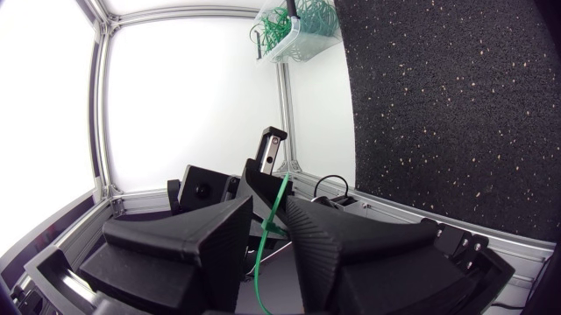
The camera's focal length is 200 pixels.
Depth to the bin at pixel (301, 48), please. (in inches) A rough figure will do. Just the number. 20
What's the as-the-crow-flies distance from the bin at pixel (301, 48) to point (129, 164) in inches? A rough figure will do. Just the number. 28
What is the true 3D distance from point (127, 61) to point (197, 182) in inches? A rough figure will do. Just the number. 28
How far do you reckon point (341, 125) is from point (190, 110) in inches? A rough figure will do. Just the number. 21
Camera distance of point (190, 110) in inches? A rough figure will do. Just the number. 27
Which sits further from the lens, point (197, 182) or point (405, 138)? point (405, 138)
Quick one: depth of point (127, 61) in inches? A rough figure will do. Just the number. 22
